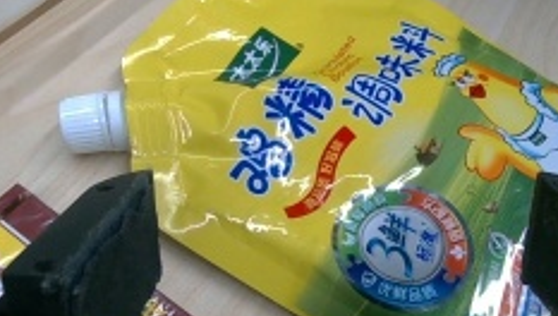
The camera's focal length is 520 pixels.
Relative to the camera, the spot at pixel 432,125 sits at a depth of 18.0 cm.
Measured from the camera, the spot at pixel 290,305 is 15.7 cm away.
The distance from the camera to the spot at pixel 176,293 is 16.3 cm.
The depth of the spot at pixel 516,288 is 15.0 cm.
